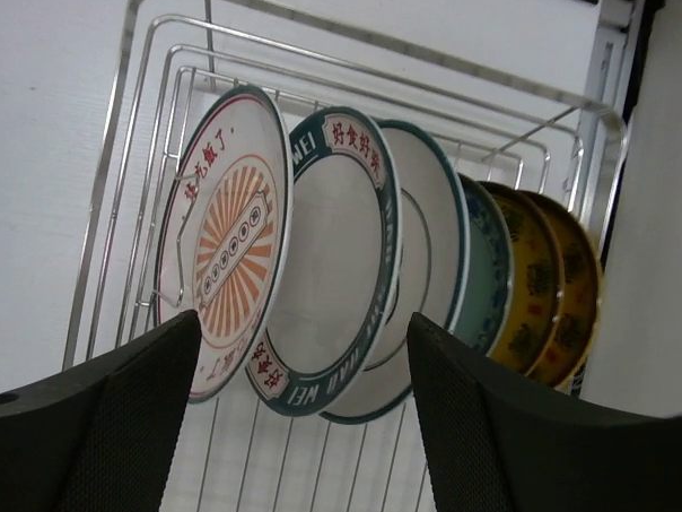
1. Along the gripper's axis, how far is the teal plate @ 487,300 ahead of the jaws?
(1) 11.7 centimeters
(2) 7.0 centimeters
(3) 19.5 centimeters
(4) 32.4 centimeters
2
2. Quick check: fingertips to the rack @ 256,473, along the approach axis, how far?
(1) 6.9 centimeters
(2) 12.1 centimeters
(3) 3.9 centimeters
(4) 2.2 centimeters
4
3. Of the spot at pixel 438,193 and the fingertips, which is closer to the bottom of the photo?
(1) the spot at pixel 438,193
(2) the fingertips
2
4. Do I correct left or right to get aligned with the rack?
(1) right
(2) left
2
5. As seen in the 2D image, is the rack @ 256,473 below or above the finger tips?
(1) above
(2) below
2
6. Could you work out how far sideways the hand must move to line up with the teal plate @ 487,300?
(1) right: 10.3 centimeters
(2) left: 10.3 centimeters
1
